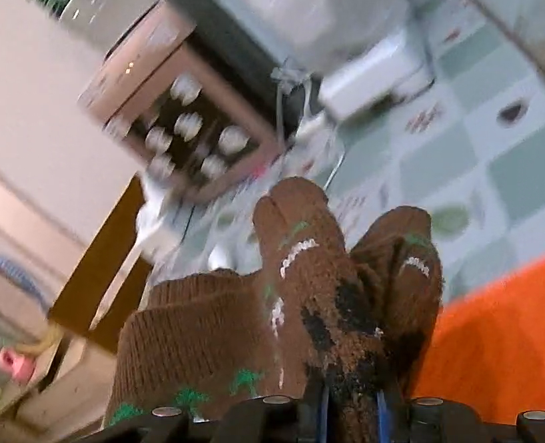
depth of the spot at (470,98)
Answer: Close to 56.0 centimetres.
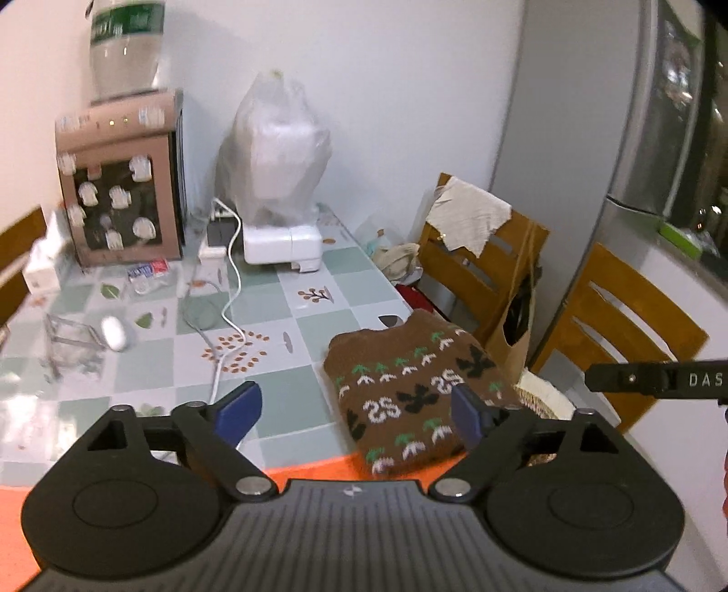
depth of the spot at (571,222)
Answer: Close to 87.7 centimetres.
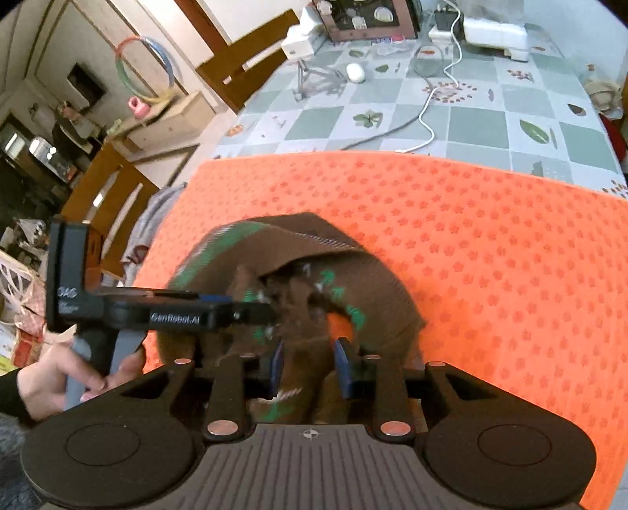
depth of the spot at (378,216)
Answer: Close to 35.2 centimetres.
